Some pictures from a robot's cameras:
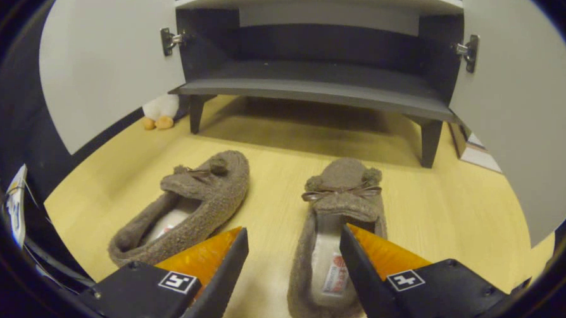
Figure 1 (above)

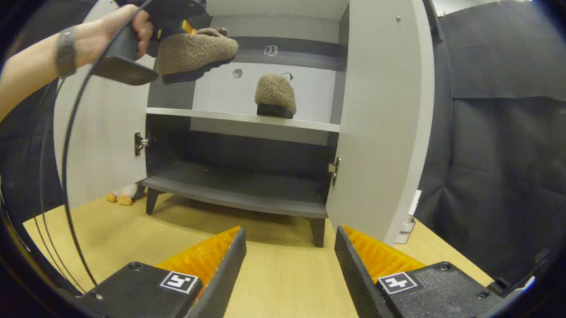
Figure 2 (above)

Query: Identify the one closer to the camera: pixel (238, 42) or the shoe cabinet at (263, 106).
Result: The shoe cabinet at (263, 106).
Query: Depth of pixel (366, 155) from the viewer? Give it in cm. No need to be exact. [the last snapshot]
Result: 23 centimeters.
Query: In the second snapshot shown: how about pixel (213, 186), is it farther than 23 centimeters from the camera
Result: Yes
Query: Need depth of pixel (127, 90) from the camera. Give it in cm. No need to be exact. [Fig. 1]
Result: It's 21 centimeters away.
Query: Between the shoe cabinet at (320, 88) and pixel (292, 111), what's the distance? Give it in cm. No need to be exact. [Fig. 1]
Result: Approximately 20 centimeters.
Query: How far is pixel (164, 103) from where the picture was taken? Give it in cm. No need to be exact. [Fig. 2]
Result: Looks like 48 centimeters.
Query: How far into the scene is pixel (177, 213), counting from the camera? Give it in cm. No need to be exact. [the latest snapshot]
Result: Roughly 49 centimeters.
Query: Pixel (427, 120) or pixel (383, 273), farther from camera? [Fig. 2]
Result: That's pixel (427, 120).
